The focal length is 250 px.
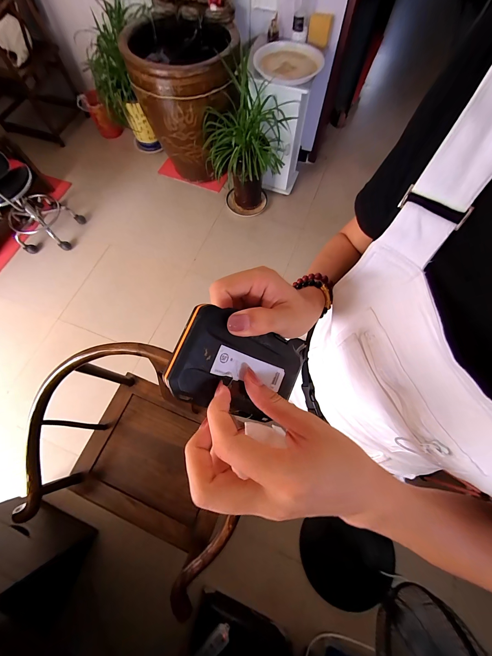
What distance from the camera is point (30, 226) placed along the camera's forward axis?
1830mm

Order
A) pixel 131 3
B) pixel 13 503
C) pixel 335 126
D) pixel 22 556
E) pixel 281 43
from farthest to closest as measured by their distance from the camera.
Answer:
pixel 335 126 > pixel 131 3 > pixel 281 43 > pixel 13 503 > pixel 22 556

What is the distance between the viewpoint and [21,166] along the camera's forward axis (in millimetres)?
1475

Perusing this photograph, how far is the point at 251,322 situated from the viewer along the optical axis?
189 mm

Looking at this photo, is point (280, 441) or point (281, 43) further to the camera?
point (281, 43)

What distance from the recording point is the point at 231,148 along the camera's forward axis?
1.456m

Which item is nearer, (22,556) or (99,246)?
(22,556)

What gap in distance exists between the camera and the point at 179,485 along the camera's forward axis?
0.896 m

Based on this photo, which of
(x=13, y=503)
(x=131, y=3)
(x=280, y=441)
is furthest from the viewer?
(x=131, y=3)

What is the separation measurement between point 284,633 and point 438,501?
1316mm

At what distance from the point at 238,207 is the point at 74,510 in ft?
6.508

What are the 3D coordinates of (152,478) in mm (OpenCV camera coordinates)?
(-333, 537, 904)

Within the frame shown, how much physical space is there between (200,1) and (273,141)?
769mm

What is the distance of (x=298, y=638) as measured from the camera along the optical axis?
1.013m

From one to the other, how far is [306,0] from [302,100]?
0.376 m

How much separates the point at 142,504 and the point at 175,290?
1168 millimetres

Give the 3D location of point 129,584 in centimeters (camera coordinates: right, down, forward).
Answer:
(-48.7, 107.4, 105.9)

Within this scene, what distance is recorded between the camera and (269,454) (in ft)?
0.504

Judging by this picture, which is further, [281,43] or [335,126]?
[335,126]

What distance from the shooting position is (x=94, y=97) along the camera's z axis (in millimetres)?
1936

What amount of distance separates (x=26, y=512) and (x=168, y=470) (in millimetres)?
396

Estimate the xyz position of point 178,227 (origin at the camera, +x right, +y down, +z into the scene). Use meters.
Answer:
(-0.513, -0.764, 1.922)

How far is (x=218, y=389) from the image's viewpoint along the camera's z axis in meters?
0.182
